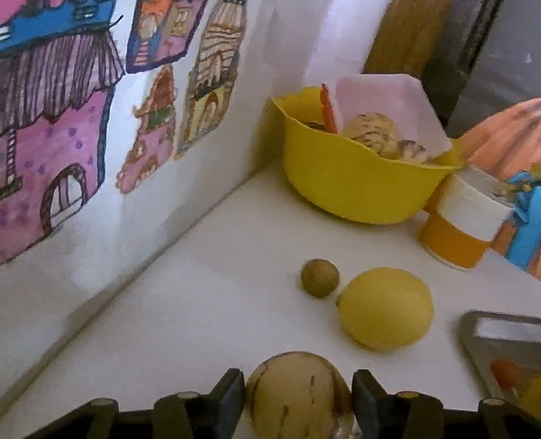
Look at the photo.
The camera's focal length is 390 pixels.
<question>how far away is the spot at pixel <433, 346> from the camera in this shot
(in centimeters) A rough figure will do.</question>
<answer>It's roughly 27 centimeters from the lens.</answer>
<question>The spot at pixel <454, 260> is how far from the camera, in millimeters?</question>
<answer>The depth is 394 millimeters.</answer>
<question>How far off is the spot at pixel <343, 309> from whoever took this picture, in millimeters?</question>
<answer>It's about 238 millimeters away.</answer>
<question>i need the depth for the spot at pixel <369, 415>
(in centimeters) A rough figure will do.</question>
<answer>Around 11 centimeters.</answer>
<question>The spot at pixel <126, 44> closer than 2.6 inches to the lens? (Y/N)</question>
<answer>N</answer>
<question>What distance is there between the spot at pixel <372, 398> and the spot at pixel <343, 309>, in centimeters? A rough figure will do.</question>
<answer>~13 centimeters</answer>
